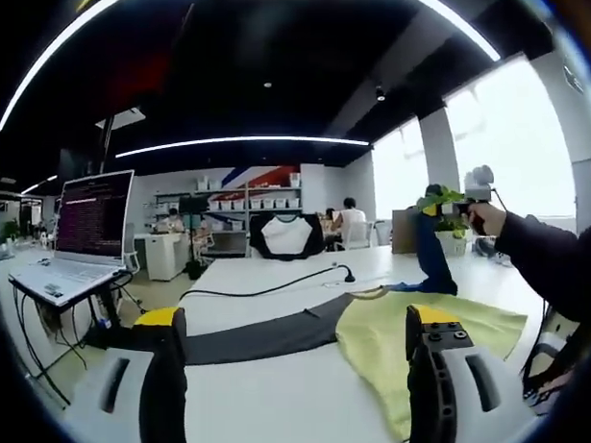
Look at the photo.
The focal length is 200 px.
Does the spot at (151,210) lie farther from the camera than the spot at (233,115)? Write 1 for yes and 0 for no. 1
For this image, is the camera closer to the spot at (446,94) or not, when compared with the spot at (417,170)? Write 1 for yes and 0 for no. 1
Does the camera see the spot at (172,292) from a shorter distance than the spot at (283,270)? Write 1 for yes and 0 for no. 0
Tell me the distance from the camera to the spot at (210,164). 5.34 meters
